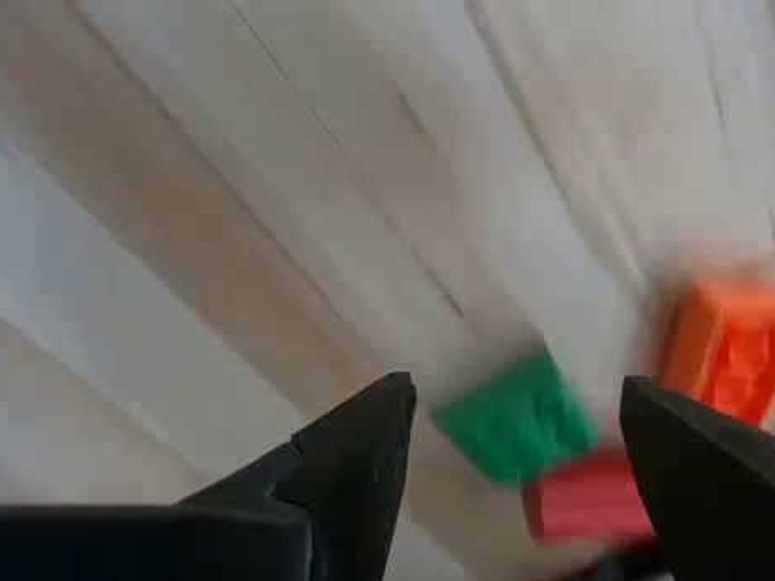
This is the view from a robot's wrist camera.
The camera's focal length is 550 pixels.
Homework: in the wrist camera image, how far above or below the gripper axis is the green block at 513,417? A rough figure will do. 0.04 metres down in the tool frame.
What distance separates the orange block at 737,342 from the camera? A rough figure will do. Somewhere near 0.17 metres.
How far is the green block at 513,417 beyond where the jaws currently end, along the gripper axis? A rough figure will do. About 0.06 metres, forward only.
